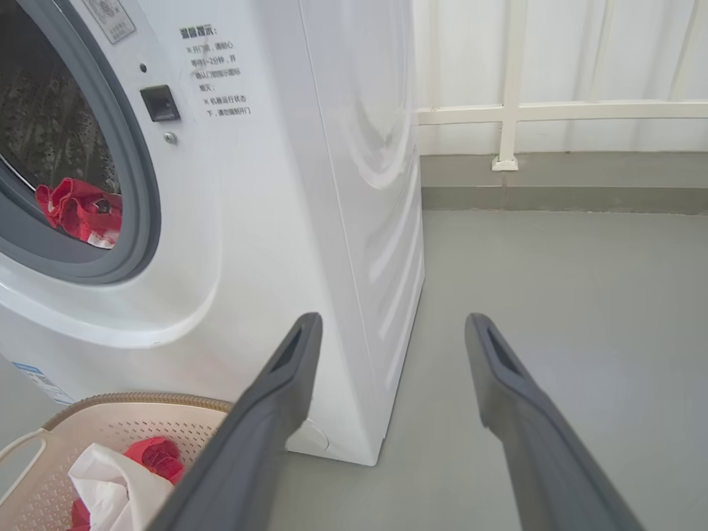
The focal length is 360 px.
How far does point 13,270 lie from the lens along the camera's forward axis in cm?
42.8

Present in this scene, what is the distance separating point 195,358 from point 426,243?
602mm

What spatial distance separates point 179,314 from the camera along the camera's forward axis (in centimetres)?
37.5

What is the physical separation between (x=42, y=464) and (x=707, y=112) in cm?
136.8

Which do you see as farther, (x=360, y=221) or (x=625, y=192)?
(x=625, y=192)

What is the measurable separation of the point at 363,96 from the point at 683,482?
0.553 m

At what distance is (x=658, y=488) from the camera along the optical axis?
0.382m

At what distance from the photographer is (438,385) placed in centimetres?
55.0

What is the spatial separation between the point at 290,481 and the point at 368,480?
0.336ft

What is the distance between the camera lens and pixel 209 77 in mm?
201

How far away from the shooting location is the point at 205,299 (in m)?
0.331

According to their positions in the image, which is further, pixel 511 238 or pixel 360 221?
pixel 511 238

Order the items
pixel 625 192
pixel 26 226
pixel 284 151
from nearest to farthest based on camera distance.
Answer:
pixel 284 151, pixel 26 226, pixel 625 192

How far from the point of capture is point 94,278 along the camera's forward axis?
15.33 inches

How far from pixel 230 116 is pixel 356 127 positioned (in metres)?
0.120

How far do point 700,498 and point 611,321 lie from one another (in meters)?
0.284

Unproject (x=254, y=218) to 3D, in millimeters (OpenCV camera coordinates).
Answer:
(-69, -32, 253)

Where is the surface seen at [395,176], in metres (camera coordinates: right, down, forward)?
(0.051, -0.110, 0.443)

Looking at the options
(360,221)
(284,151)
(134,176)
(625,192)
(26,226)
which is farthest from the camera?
(625,192)

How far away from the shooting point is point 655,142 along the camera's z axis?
3.009 feet

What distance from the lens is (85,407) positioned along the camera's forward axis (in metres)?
0.471

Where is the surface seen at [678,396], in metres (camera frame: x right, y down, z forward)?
(0.453, 0.184, 0.462)

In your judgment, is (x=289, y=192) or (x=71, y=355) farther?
(x=71, y=355)
